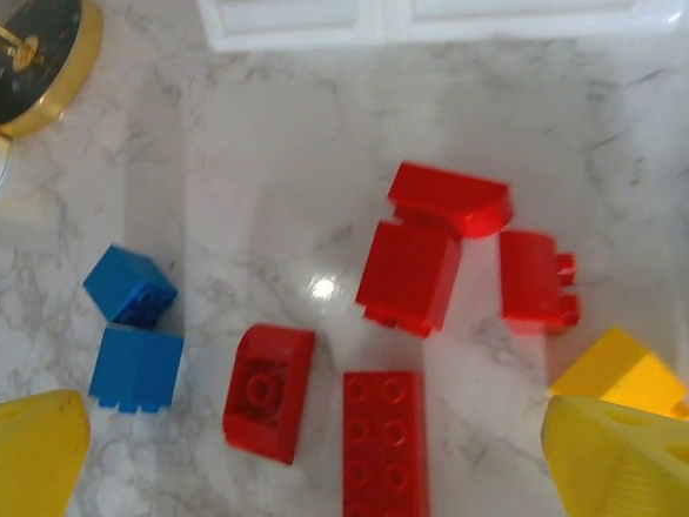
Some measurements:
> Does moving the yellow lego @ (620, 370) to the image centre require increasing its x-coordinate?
No.
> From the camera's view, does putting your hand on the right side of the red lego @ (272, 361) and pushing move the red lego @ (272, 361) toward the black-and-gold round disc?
Yes.
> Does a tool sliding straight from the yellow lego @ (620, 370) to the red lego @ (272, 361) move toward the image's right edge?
No.
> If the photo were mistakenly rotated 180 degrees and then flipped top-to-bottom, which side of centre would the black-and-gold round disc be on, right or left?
Right.
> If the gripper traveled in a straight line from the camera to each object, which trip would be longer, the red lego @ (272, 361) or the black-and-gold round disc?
The black-and-gold round disc.
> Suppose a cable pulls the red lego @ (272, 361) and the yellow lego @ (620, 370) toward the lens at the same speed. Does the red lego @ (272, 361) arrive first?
No.
